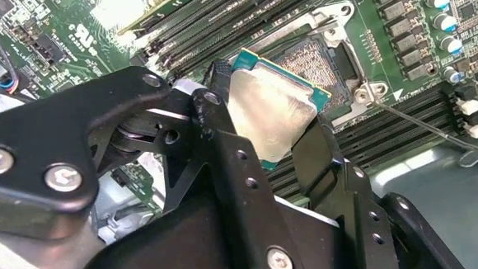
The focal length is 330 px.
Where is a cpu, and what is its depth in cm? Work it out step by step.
Position in the image: (269, 114)
Opposite edges: (230, 74), (302, 133)
Size in the image = √((302 - 230)² + (133 - 74)²) = 93 px
Real size ≈ 4.2 cm
Depth = focal length · real size / size in the image = 330 · 4.2 / 93 = 14.9 cm
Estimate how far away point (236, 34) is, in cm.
18.4
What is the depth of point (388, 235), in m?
0.088
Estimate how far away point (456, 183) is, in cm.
20.3
